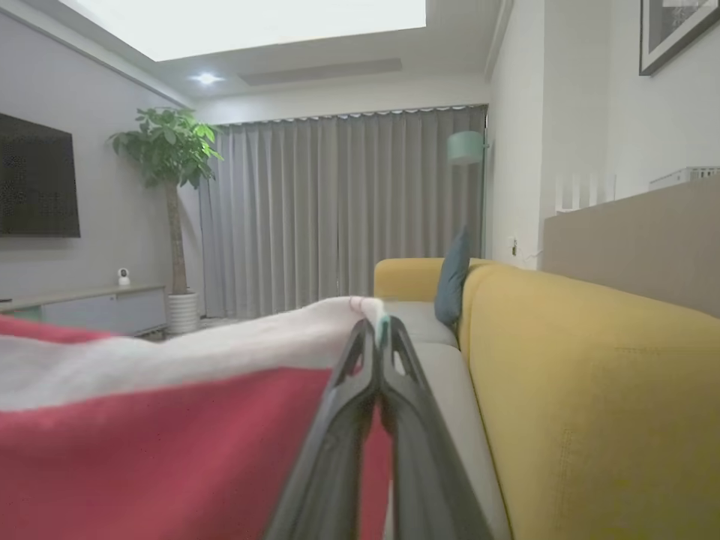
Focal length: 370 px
Q: what's the gap in depth from the spot at column 503, row 312 to the spot at column 87, row 121
Report lengths in metres. Leave out the unit.
A: 2.0
Q: Order the spot at column 130, row 62 and the spot at column 670, row 369 by distance to the camera: which is closest?
A: spot at column 670, row 369
Q: distance camera the spot at column 325, row 133
Report lengths in metres. Leave out the unit.
A: 3.9
Q: Give the depth of the yellow backrest at column 606, row 390 relative to the camera. Report lengths in metres. Leave out the unit.
A: 0.4
Q: The spot at column 382, row 193 closer than 7.6 metres to the lens?
A: yep
Q: Find the depth of the spot at column 439, row 168. Report lengths in metres. Leave out the unit.
A: 3.7
Q: Distance between the yellow backrest at column 606, row 390 and the spot at column 130, row 62 please
Report lengths in metres. Leave out the unit.
A: 4.2
